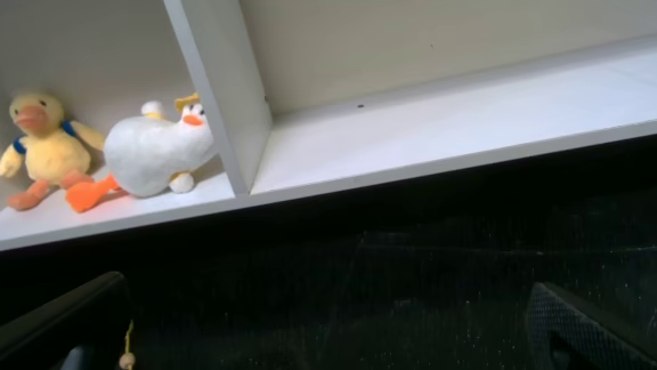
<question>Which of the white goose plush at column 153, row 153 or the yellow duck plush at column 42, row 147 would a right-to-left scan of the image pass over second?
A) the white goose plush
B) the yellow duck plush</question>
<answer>B) the yellow duck plush</answer>
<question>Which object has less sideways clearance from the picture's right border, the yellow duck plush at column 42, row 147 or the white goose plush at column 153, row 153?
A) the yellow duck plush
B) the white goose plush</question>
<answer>B) the white goose plush</answer>
